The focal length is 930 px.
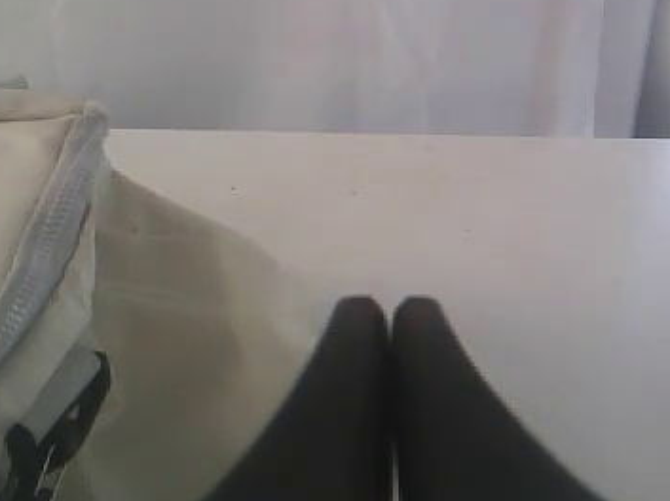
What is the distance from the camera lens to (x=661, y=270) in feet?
1.90

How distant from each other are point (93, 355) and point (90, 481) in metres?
0.07

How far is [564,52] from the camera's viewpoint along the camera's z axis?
758mm

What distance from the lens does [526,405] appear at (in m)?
0.46

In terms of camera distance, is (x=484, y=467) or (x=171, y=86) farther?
(x=171, y=86)

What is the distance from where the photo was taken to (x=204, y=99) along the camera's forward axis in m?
0.77

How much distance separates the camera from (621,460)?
0.43m

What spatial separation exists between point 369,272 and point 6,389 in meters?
0.29

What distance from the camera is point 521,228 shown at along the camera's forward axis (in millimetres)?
627

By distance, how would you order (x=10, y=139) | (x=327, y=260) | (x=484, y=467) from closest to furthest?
1. (x=484, y=467)
2. (x=10, y=139)
3. (x=327, y=260)

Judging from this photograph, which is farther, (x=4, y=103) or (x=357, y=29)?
(x=357, y=29)

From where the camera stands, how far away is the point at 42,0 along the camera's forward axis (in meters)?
0.72

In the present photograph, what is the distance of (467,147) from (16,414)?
510mm

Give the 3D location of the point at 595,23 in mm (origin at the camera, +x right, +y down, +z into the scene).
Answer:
(213, -185, 744)

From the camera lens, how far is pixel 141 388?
0.43 m

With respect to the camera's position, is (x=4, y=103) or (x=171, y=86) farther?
(x=171, y=86)

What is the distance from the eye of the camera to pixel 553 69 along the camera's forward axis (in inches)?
30.17

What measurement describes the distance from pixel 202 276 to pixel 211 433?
0.08 meters

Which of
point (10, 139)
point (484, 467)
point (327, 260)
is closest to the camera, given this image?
point (484, 467)

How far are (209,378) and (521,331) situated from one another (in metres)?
0.18

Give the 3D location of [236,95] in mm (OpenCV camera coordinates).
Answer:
(-82, -129, 772)

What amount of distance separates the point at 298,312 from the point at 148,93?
343 millimetres

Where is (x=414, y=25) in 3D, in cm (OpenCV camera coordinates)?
(6.5, -18.2, 74.2)
